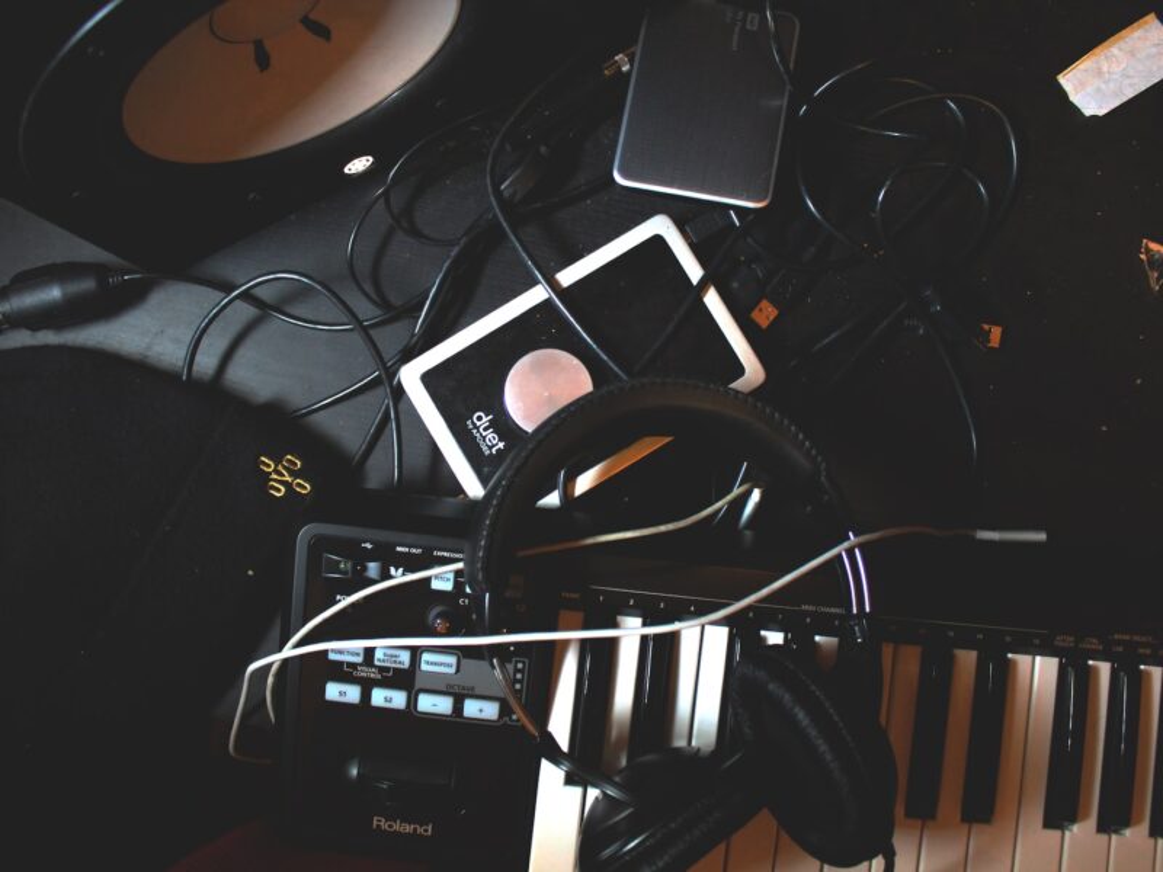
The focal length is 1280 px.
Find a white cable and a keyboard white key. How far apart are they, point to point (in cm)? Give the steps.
White cable: pixel (649, 628), depth: about 61.1 cm
Keyboard white key: pixel (621, 696), depth: about 68.7 cm
Gap across the image: about 4.9 cm
Depth gap = 68.7 - 61.1 = 7.6 cm
Total distance = sqrt(gap across the image^2 + depth gap^2) = sqrt(4.9^2 + 7.6^2) = 9.0 cm
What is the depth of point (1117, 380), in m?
0.806
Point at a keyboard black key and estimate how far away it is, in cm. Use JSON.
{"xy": [984, 737], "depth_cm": 70.9}
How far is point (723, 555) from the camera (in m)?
0.688
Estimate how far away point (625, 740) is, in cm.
69.0
